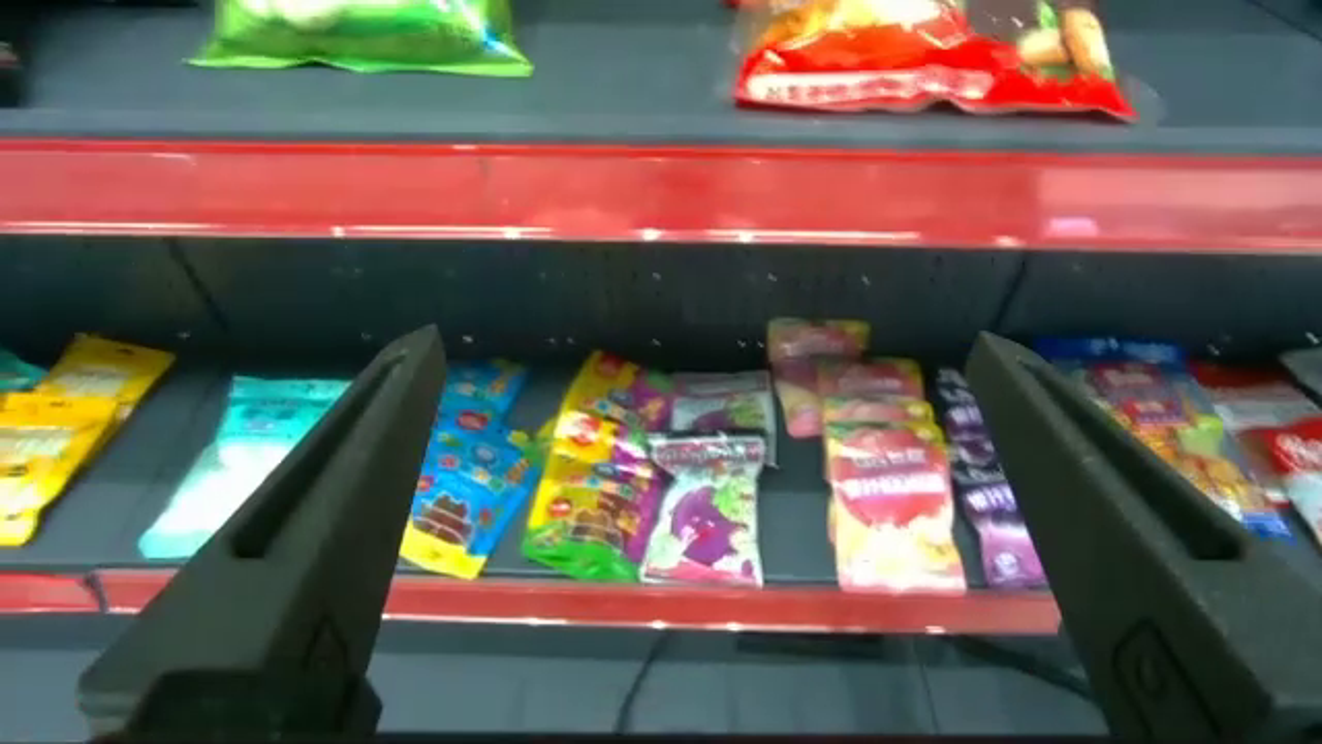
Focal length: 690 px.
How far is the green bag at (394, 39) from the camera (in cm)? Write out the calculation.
Actual span ≈ 14.9 cm
Opposite edges: (207, 39), (513, 39)
Span in the image = 513 − 207 = 306 px
Depth = focal length × actual span ÷ span in the image = 690 × 14.9 ÷ 306 = 33.6 cm
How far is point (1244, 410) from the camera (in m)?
0.71
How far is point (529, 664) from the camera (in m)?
0.91
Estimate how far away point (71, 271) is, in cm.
69.6
